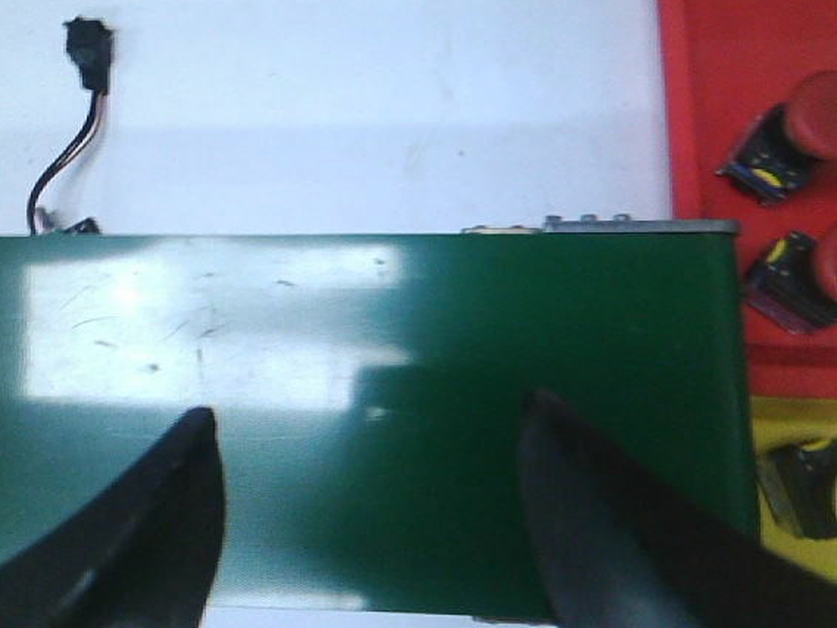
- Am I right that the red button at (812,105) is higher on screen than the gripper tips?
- Yes.
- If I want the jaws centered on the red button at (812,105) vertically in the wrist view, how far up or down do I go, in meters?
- Offset is 0.026 meters up.
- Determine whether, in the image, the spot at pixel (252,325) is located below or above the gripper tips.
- In the image, the spot at pixel (252,325) is above the gripper tips.
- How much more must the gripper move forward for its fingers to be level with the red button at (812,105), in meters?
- Close to 0.193 meters.
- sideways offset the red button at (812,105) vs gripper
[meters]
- It's 0.179 meters right.
